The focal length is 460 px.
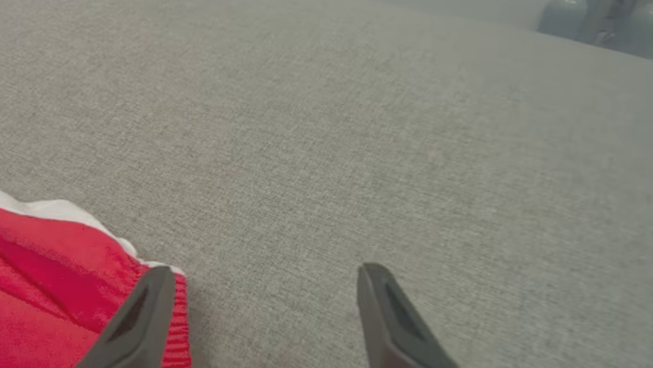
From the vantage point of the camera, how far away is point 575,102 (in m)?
0.219

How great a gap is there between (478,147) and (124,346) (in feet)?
0.539

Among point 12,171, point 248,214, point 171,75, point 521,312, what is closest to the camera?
point 521,312

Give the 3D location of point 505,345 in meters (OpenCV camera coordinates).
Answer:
(0.055, 0.050, 0.145)

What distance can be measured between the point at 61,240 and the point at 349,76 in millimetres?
154

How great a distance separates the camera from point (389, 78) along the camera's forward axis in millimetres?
232

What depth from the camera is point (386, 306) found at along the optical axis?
0.095 meters

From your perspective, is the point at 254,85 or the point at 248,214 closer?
the point at 248,214

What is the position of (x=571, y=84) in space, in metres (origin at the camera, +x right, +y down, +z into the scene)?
(0.109, -0.044, 0.228)

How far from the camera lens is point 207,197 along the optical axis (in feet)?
0.602

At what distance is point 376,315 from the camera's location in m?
0.095

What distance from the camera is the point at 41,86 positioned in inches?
9.47

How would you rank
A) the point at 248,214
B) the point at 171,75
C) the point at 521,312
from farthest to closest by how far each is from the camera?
the point at 171,75
the point at 248,214
the point at 521,312

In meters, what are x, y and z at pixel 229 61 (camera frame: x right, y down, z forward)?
(-0.052, -0.065, 0.246)

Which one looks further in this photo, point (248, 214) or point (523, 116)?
point (523, 116)

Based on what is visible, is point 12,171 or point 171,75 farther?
point 171,75

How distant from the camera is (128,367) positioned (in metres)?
0.070

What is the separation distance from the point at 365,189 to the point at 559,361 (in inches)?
3.41

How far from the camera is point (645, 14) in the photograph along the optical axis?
491 millimetres

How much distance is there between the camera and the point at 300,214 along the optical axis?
6.99 inches

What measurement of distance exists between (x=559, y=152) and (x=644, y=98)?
0.186 feet

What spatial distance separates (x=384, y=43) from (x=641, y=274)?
0.518 feet

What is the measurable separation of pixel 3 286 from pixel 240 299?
0.257 feet
